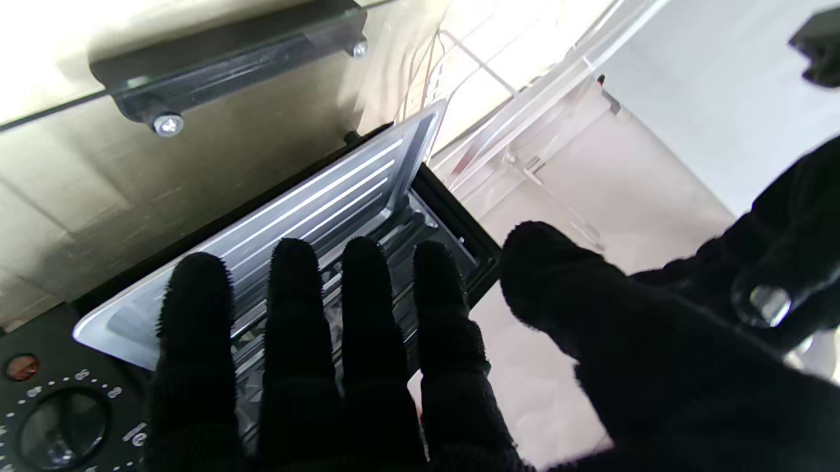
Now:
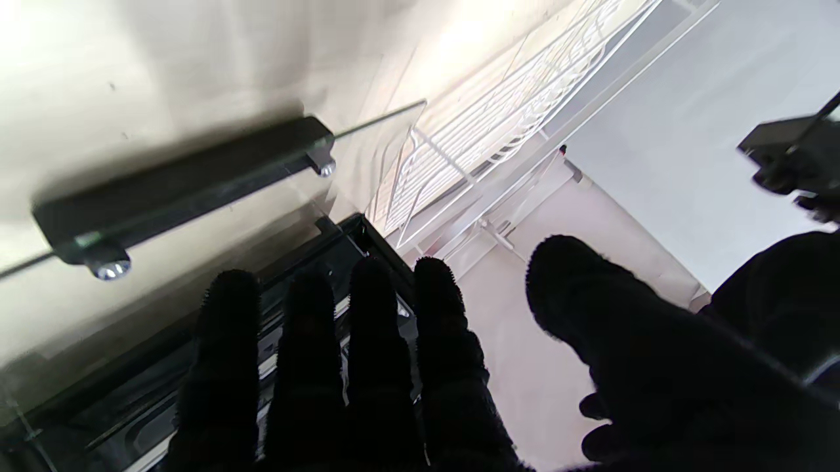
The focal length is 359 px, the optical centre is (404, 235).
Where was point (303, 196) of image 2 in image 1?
[332, 103]
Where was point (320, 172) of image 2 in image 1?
[352, 52]
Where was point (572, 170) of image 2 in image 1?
[609, 101]
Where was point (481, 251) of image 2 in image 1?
[508, 186]
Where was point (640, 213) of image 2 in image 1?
[680, 148]
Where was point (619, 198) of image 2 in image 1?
[658, 133]
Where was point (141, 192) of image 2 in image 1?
[185, 49]
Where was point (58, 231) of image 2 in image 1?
[115, 77]
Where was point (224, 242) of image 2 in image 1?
[259, 142]
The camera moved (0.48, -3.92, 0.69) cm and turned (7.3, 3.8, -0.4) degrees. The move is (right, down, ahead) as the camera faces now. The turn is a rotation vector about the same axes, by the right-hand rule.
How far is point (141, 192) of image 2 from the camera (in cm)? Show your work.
Match in image 1: (185, 49)
Lens distortion: small
With the camera's turn undone = (185, 49) rotated by (-7.3, -3.8, 0.4) degrees = (166, 96)
Parallax in y = 96 - 192 = -96 px
Pixels from centre = 96 - 235 = -139 px
Depth = (focal length * move down - pixels from centre * move ahead) / parallax = (359 * (-3.92) - (-139) * 0.69) / (-96) = (-1407.28 - (-95.91)) / (-96) = -1311.37 / (-96) = 13.7 cm
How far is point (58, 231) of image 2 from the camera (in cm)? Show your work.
Match in image 1: (115, 77)
Lens distortion: small
With the camera's turn undone = (115, 77) rotated by (-7.3, -3.8, 0.4) degrees = (90, 120)
Parallax in y = 120 - 231 = -111 px
Pixels from centre = 120 - 235 = -115 px
Depth = (focal length * move down - pixels from centre * move ahead) / parallax = (359 * (-3.92) - (-115) * 0.69) / (-111) = (-1407.28 - (-79.35)) / (-111) = -1327.93 / (-111) = 12.0 cm
